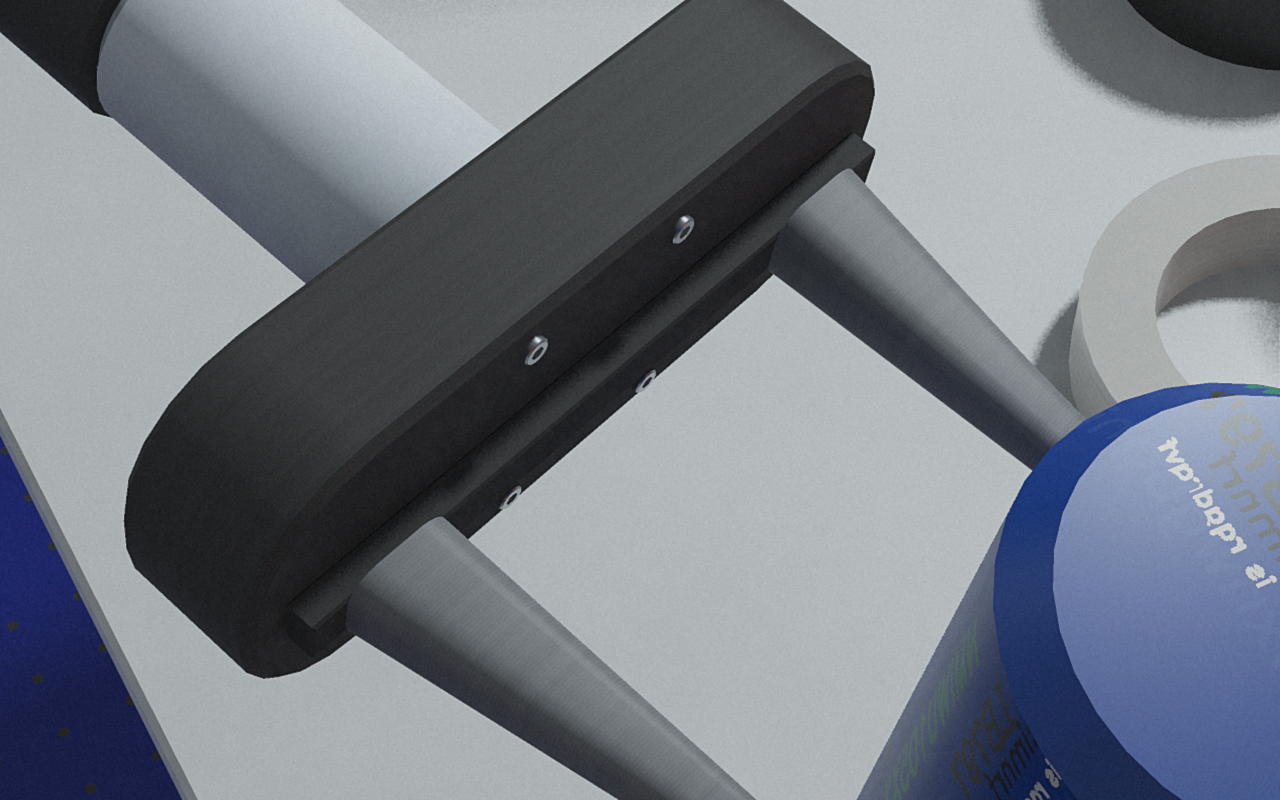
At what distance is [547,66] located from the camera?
68.5 centimetres

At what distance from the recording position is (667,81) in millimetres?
375

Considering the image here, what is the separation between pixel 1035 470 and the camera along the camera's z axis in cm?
30.4

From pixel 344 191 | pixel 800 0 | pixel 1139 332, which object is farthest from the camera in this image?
pixel 800 0

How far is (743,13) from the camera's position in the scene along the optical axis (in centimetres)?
38.6

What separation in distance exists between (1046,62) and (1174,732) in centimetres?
42.8

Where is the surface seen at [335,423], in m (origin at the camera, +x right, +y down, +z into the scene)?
(-0.043, 0.003, 0.331)

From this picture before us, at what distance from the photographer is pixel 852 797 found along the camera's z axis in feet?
1.775

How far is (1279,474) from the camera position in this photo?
0.302 metres

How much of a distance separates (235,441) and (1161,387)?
0.311 meters

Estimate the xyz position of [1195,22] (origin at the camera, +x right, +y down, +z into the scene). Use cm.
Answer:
(16.1, -10.9, 67.5)

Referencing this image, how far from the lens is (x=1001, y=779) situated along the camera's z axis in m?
0.295

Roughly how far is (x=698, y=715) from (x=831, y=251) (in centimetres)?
19.6

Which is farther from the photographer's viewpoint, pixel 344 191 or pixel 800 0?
pixel 800 0

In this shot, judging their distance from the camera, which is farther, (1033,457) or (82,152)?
(82,152)

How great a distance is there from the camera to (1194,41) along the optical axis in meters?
0.680

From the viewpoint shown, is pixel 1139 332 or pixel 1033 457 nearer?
pixel 1033 457

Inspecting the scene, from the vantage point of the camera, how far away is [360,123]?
37.3cm

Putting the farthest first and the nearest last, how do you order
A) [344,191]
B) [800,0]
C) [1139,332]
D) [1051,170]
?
1. [800,0]
2. [1051,170]
3. [1139,332]
4. [344,191]

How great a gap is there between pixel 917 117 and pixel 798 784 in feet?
0.710

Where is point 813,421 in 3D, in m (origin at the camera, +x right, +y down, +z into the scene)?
(0.045, 0.006, 0.606)

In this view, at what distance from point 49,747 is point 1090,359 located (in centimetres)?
101.1

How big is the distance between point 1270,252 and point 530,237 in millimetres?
332
